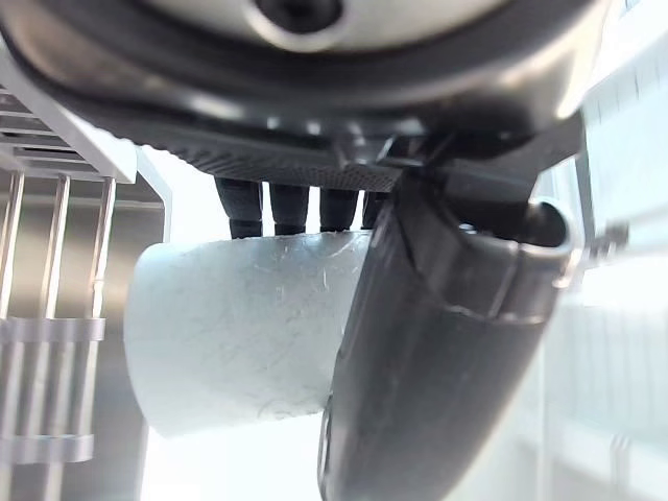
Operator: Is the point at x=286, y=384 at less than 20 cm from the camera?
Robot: yes
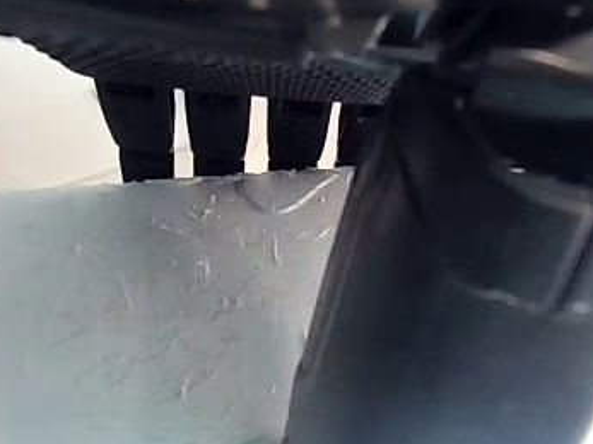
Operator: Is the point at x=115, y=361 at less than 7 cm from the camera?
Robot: no
